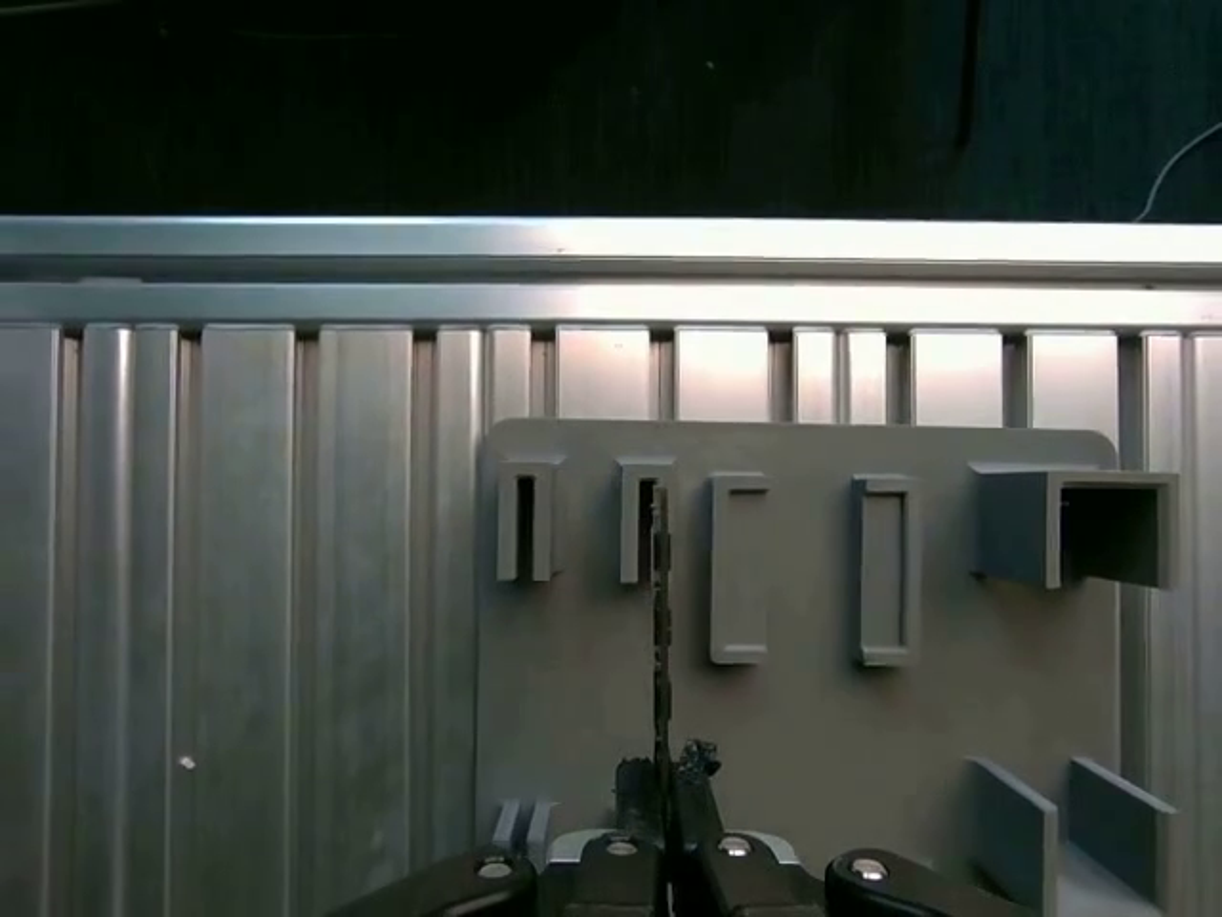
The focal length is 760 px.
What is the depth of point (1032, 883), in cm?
20.6
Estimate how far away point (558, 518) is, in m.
0.235
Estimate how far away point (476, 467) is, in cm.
24.8
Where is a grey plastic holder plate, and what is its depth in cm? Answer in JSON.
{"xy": [804, 597], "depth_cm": 24.1}
